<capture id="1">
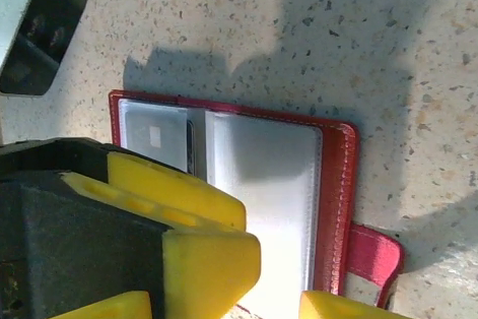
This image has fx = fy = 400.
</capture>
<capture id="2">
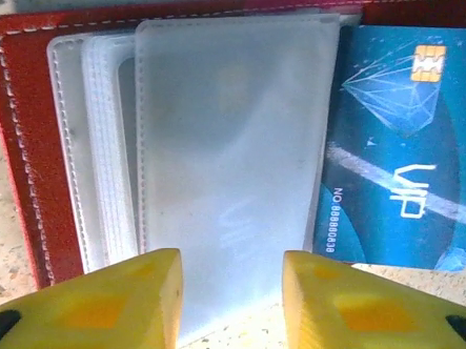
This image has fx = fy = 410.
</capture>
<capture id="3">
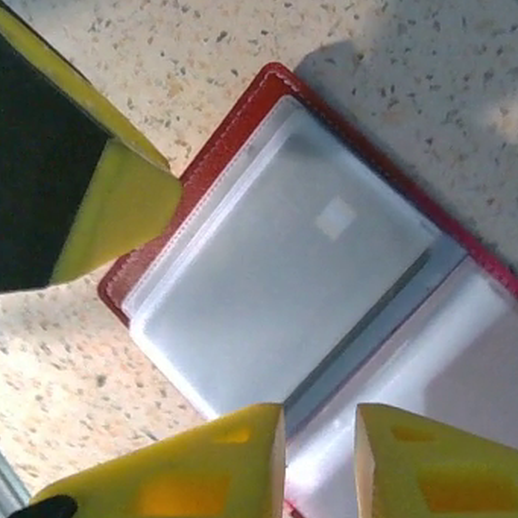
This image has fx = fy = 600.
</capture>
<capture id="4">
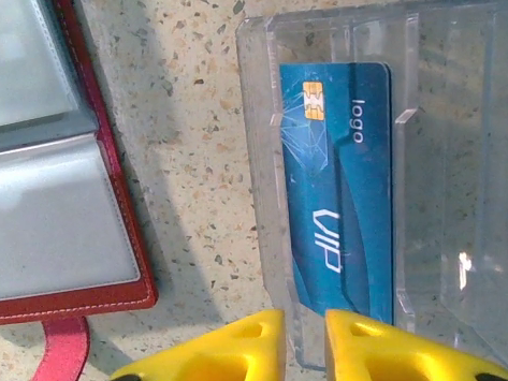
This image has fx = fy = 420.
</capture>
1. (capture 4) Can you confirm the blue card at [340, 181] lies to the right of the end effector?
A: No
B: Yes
B
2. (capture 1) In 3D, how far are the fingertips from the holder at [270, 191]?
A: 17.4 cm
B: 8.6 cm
B
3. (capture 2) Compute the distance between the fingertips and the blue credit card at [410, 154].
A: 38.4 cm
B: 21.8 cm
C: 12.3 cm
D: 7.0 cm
D
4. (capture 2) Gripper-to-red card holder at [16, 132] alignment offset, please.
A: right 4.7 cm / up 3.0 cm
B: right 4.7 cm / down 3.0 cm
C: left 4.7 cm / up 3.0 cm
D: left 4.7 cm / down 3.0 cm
C
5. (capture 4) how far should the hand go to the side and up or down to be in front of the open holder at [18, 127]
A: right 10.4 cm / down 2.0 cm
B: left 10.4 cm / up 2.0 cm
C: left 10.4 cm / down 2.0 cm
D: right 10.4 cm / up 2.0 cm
B
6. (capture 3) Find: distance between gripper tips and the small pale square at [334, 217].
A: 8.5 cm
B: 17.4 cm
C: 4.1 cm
A
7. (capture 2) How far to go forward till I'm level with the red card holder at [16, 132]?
1.0 cm
